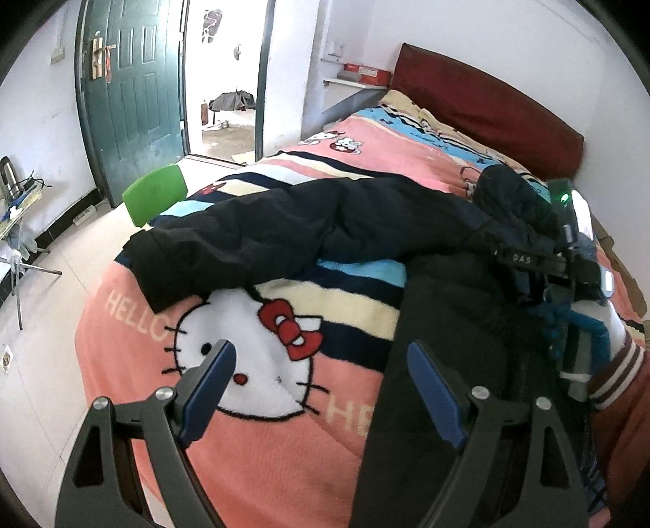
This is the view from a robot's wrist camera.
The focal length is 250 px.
- measured distance the spot at pixel (380, 87) to the spot at pixel (324, 375) (metres): 1.622
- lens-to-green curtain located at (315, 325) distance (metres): Not visible
- coat (x, y): (325, 227)
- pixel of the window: No window in view
- sleeve position in the image: (211, 252)
- the bed located at (134, 337) z distance from camera (metres): 0.184
